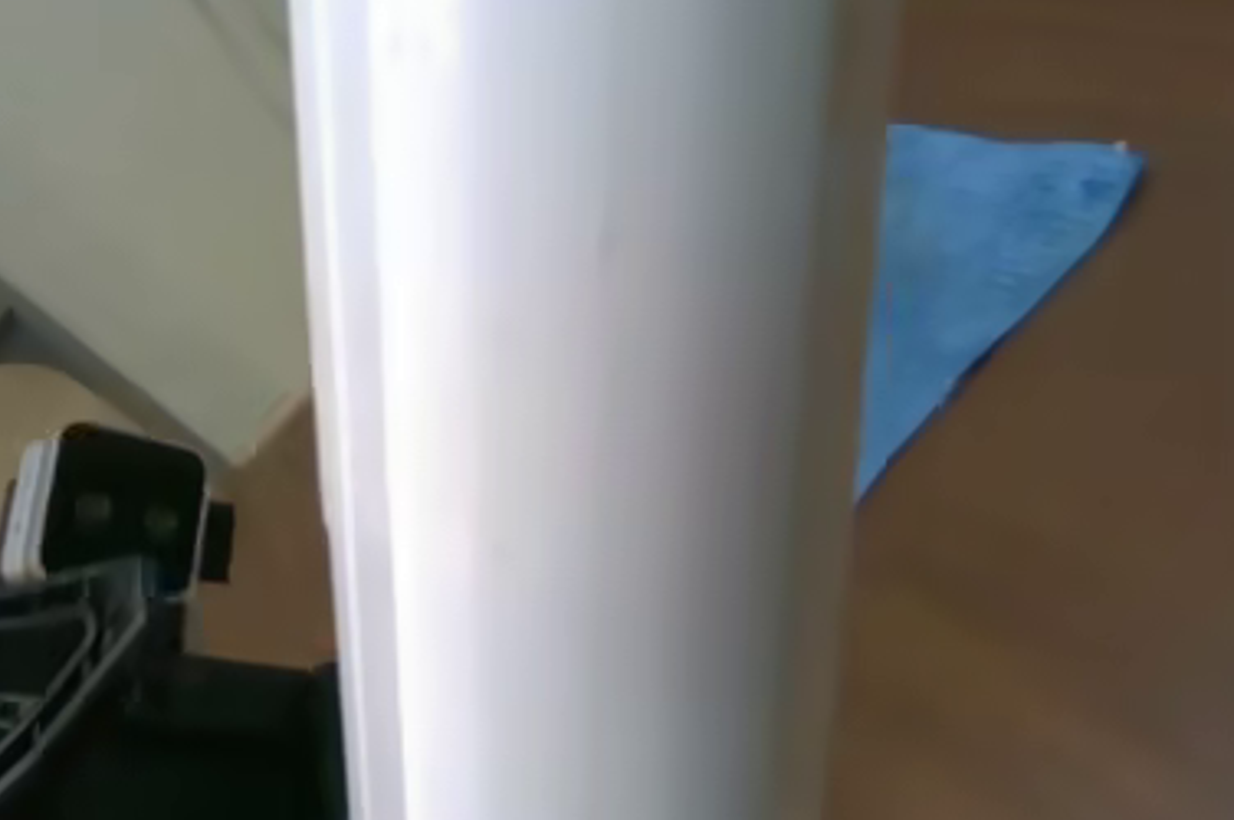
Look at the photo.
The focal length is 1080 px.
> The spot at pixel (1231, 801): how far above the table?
0.0 cm
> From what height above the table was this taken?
37.3 cm
